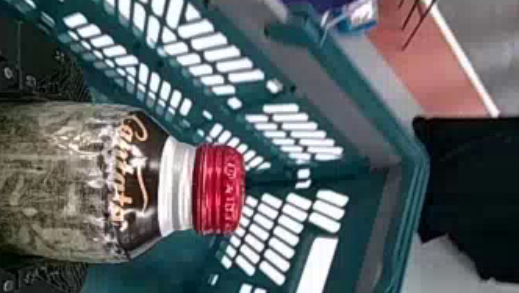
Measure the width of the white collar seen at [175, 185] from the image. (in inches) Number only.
0.6
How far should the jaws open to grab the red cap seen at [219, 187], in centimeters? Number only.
2.3
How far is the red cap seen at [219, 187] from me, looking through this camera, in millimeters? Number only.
147
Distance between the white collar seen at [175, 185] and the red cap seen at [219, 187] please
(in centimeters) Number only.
1.9
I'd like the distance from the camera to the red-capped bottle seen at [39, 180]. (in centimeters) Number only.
14.0
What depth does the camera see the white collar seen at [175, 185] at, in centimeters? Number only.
14.7
